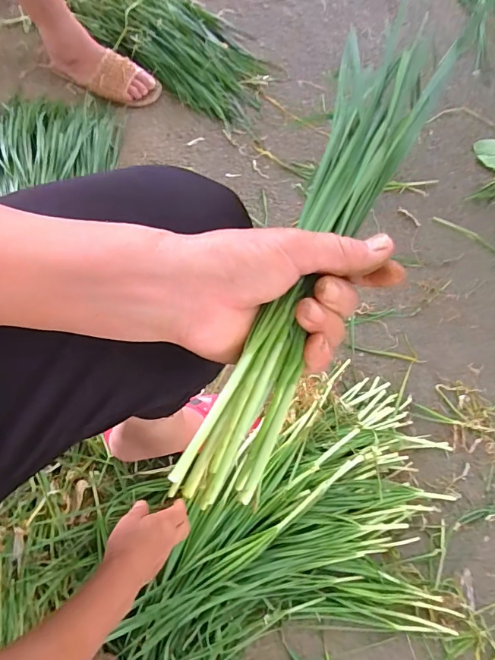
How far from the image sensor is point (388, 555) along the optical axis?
658 mm

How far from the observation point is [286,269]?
200 millimetres

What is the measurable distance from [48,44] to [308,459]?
0.965 m

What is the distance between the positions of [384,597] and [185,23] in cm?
124.6

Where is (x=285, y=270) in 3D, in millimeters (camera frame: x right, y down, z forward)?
(18, -28, 201)

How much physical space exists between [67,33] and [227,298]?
91.5 cm

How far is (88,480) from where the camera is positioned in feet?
2.024

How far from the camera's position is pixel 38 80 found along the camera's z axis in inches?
37.66

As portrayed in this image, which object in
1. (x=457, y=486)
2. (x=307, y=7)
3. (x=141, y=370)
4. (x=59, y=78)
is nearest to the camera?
(x=141, y=370)

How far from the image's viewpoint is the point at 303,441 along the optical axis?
646 mm

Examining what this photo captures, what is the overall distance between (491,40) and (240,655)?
1.376 meters

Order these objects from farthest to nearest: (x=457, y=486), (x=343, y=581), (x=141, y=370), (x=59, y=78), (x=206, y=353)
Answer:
(x=59, y=78), (x=457, y=486), (x=343, y=581), (x=141, y=370), (x=206, y=353)

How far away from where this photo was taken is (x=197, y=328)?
0.204m

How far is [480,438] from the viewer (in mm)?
722

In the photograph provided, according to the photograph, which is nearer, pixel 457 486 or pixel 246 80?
pixel 457 486

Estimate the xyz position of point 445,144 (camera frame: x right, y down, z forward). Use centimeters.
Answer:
(43.2, -40.5, 92.6)

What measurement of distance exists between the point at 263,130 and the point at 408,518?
0.793 meters

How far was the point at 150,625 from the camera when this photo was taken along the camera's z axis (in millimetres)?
533

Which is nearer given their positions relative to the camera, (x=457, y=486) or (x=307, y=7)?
(x=457, y=486)

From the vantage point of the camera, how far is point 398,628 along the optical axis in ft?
2.057

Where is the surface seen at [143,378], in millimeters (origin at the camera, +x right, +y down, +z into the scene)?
(-64, 30, 261)

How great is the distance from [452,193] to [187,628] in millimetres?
905

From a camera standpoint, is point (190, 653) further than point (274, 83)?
No
